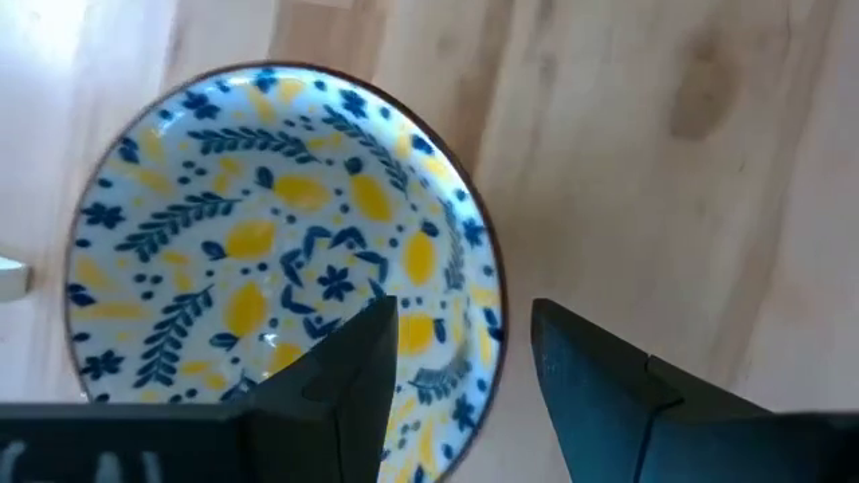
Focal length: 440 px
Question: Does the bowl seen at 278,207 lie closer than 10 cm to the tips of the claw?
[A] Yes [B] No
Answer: [A]

